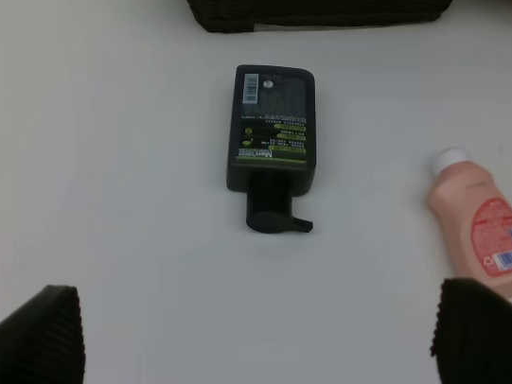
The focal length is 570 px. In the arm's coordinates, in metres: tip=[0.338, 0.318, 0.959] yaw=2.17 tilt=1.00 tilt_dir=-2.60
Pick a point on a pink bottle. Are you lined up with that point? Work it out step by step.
Pink bottle: pixel (491, 247)
Going straight down, the gripper lands: below the picture
Offset right in the picture ≈ 0.178 m
Offset up in the picture ≈ 0.119 m
Picture right, in the arm's axes = (cos(yaw), sin(yaw)) = (cos(2.17), sin(2.17)) = (-0.564, 0.826)
Picture up, in the arm's axes = (-sin(yaw), cos(yaw)) = (-0.826, -0.564)
Move = offset right · picture right + offset up · picture up = 0.178 · (-0.564, 0.826) + 0.119 · (-0.826, -0.564) = (-0.199, 0.080) m
Target = tip + move = (0.338, 0.318) + (-0.199, 0.080) = (0.139, 0.398) m
Length of the move = √((-0.199)² + 0.080²) = 0.214 m
Lined up (within 0.02 m)? 0.214 ≥ 0.02, so no
